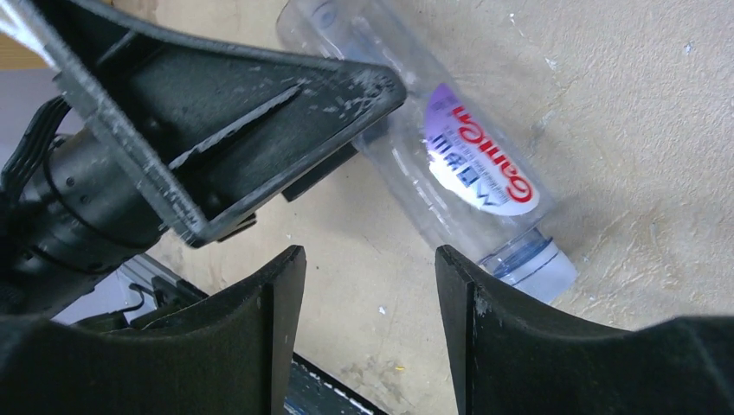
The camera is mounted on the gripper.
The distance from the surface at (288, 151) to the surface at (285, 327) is 56 mm.
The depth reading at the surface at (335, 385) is 340 mm.
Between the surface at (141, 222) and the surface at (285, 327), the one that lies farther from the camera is the surface at (141, 222).
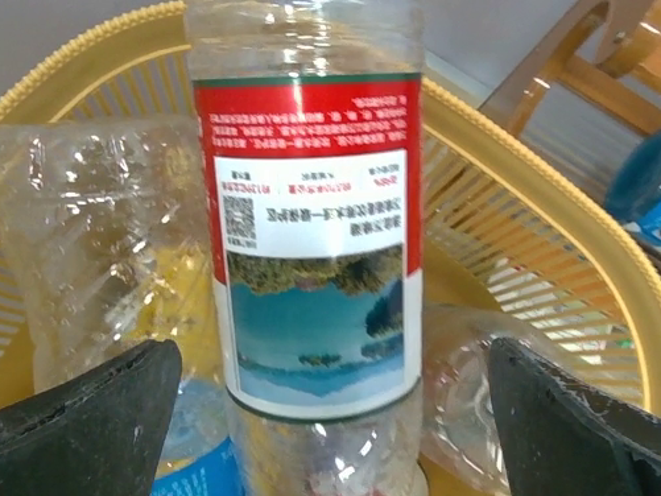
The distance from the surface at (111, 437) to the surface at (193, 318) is 70 mm.
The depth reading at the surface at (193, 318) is 178 mm.
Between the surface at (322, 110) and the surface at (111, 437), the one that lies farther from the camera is the surface at (322, 110).
